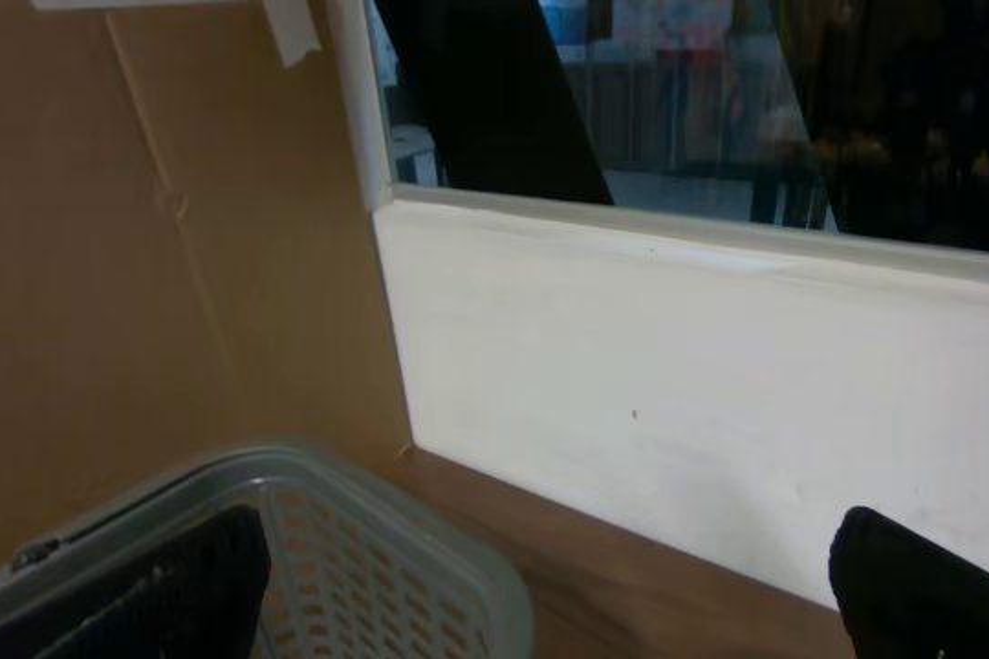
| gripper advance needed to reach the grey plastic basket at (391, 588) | 215 millimeters |
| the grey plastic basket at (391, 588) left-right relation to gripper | left |
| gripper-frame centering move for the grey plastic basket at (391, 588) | 105 millimeters left, 265 millimeters down |
